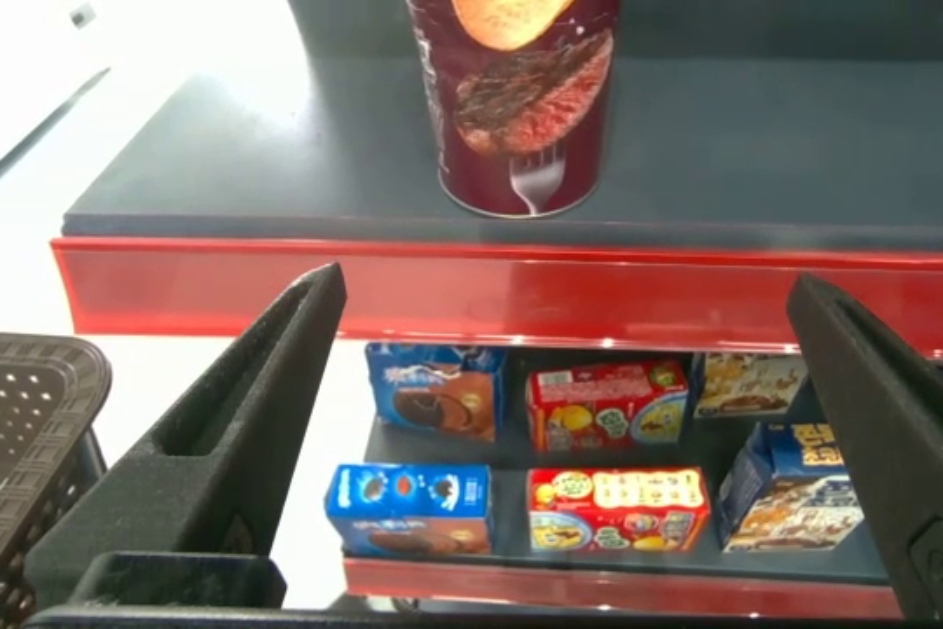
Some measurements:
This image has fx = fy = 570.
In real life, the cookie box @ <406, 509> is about one hundred twenty-two millimetres long.
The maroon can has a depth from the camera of one hundred fifty-four millimetres.
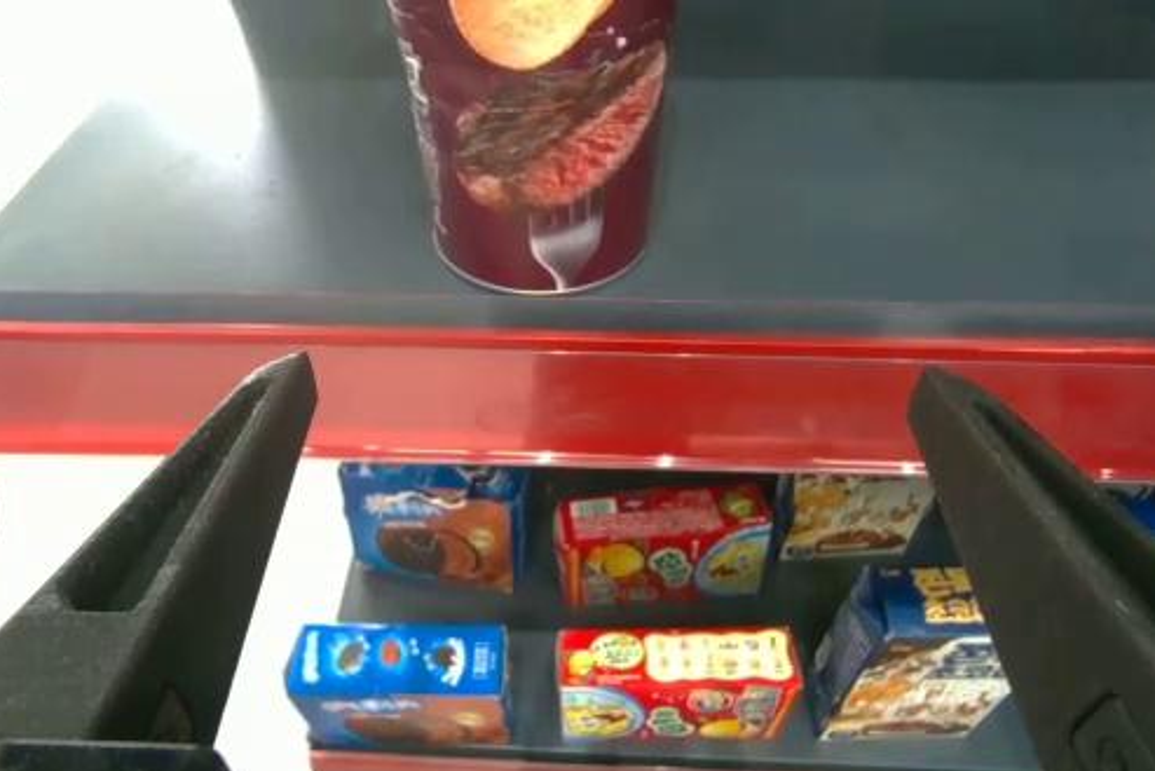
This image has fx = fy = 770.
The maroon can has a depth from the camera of one hundred fifty-three millimetres.
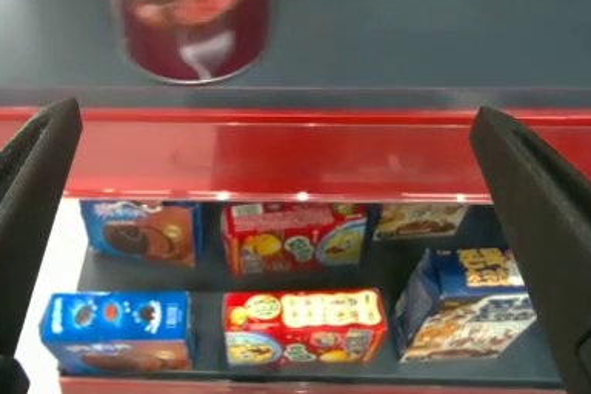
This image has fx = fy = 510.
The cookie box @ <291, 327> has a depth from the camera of four hundred thirteen millimetres.
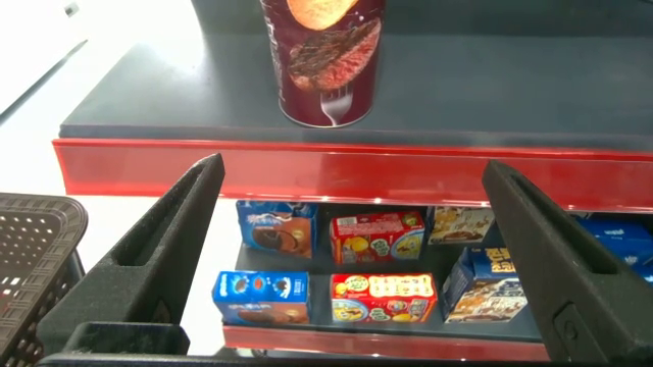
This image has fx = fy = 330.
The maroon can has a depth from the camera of one hundred fifty-three millimetres.
